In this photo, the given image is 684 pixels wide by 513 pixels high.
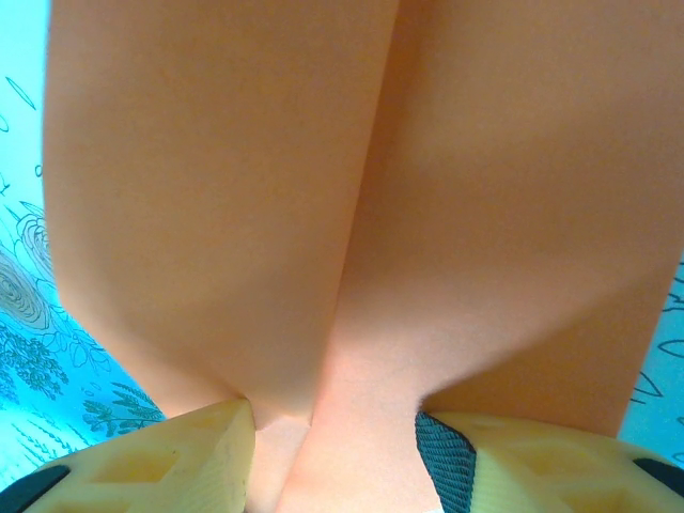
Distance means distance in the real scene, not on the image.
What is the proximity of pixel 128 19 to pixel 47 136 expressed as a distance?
0.128ft

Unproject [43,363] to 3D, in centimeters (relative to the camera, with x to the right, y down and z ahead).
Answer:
(-12.1, 4.3, 16.6)

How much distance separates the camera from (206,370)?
0.302ft

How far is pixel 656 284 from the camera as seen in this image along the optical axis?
57mm

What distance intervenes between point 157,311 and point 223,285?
0.019m

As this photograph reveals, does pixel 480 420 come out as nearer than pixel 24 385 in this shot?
Yes

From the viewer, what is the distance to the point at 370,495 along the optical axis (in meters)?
0.107

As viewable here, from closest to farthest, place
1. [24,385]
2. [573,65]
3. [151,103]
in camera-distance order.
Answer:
[573,65]
[151,103]
[24,385]

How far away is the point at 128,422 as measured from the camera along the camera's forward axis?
160 millimetres

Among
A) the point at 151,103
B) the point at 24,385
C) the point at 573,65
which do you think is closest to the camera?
the point at 573,65

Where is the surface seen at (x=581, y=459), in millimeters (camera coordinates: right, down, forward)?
(36, 31, 63)

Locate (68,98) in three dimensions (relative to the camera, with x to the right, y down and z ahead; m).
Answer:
(-0.053, -0.030, 0.078)

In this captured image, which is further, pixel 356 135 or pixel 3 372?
pixel 3 372

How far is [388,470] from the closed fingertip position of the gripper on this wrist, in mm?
19

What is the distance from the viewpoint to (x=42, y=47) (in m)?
0.081

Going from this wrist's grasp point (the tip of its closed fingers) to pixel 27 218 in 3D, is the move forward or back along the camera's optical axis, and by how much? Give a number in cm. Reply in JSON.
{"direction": "forward", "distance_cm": 2.2}

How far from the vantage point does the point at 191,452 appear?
2.61 inches

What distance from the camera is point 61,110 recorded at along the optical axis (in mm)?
81

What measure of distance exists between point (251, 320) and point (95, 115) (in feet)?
0.158

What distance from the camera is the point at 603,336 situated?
2.49 inches

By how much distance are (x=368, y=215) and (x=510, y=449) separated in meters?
0.043

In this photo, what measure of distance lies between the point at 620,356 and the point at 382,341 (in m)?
0.038

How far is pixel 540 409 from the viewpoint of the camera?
0.074 m

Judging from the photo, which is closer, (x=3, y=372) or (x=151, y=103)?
(x=151, y=103)

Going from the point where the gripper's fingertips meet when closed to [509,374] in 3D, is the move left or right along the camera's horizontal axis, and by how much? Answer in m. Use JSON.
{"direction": "right", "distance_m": 0.027}

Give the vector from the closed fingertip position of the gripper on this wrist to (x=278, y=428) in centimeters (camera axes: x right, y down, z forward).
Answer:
(-1.7, 0.5, 0.6)

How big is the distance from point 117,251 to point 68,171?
0.019 m
